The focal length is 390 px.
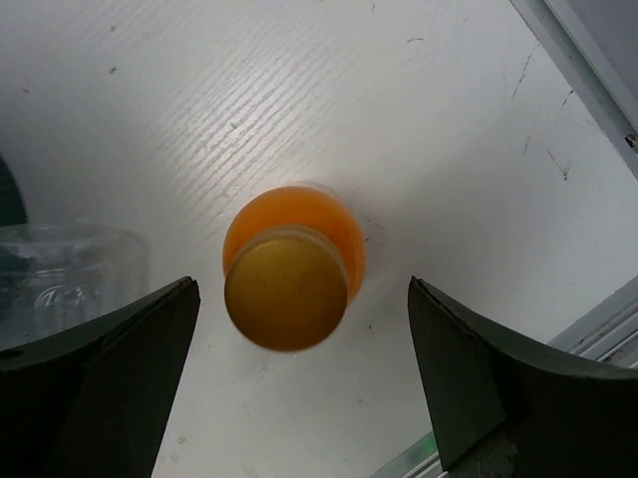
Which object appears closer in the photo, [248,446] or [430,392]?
[430,392]

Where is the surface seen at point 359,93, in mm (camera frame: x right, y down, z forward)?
(23, -86, 219)

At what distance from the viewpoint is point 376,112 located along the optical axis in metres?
0.22

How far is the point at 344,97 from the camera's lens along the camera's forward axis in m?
0.22

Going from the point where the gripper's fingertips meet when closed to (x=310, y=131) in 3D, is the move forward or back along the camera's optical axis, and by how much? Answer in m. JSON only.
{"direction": "forward", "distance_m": 0.073}

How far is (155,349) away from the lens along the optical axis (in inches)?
4.36

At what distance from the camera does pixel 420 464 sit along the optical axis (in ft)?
0.86

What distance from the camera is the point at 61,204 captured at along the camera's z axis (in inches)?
9.01

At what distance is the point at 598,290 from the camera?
24.1 cm

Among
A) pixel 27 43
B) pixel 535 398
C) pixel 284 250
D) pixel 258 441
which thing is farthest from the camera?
pixel 258 441

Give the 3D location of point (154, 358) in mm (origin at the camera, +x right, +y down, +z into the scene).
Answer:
(-47, 32, 110)

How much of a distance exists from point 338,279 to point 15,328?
0.24 metres

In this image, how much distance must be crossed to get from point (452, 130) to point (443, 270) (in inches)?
3.24

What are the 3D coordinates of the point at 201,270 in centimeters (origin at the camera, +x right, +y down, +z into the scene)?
(-7.1, 1.5, 23.7)

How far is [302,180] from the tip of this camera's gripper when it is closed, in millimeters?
95

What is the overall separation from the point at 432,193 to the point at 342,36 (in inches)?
4.01

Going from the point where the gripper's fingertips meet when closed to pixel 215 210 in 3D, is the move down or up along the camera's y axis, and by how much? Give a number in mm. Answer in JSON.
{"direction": "up", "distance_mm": 37}

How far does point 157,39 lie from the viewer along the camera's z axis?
0.699 ft

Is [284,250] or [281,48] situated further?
[281,48]

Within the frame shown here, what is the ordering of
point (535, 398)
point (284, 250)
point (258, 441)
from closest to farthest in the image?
1. point (535, 398)
2. point (284, 250)
3. point (258, 441)

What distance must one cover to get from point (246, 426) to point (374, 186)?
176mm

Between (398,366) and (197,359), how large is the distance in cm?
12.8

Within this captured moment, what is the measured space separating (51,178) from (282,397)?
0.635 feet

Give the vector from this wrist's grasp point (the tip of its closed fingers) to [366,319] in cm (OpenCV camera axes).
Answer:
(3.6, 3.0, 9.4)

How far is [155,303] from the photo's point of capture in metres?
0.11

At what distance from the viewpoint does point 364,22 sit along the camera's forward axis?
0.21 m

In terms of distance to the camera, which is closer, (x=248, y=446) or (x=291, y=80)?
(x=291, y=80)
